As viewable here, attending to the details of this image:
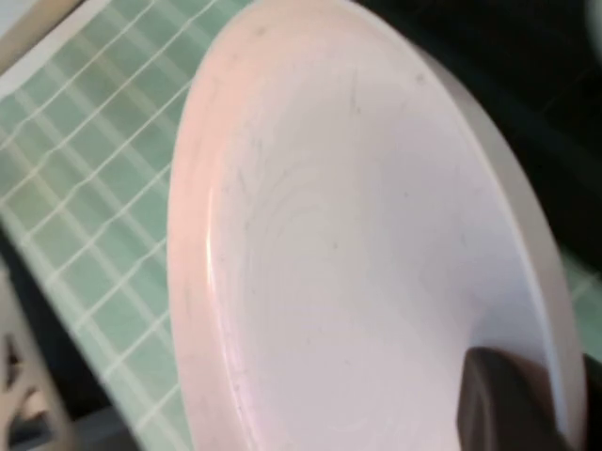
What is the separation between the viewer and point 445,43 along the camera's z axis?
0.425 m

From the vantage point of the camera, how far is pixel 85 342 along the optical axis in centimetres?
45.3

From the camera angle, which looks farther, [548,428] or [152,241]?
[152,241]

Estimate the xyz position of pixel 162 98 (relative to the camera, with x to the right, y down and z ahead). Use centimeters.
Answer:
(-11.5, -11.8, 50.1)

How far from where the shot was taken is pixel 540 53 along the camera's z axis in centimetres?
40.3

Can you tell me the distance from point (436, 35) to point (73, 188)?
32.6cm

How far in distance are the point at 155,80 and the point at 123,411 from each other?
281mm

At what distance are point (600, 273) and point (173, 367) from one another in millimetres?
296

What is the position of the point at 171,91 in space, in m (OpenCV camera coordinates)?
(-0.107, -0.123, 0.500)

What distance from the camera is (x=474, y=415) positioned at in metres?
0.102

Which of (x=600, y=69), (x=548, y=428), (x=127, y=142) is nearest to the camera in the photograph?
(x=548, y=428)

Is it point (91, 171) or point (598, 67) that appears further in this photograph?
point (91, 171)

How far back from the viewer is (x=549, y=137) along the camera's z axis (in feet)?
1.262

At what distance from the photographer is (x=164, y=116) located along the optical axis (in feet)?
1.623

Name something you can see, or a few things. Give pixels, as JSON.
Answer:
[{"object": "plate", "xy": [357, 244]}]

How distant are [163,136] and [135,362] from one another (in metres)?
0.189

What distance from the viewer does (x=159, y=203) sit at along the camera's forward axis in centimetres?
46.9

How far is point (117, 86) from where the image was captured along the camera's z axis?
0.518 m
